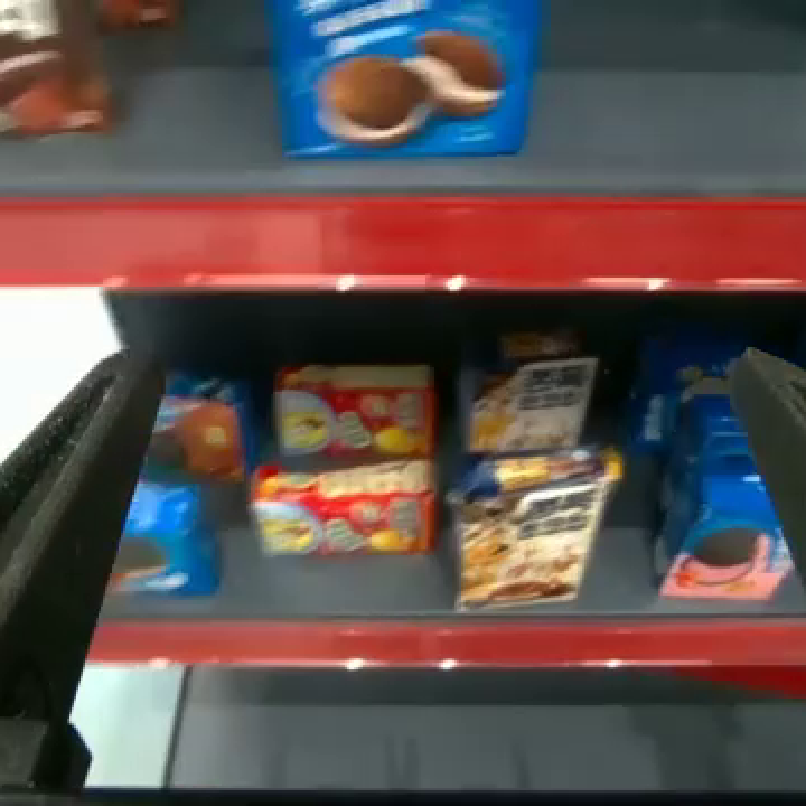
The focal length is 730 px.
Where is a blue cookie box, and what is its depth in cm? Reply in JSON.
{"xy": [323, 36], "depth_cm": 28.8}
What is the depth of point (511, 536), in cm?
51.8
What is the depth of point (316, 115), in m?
0.308
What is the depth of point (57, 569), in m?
0.088
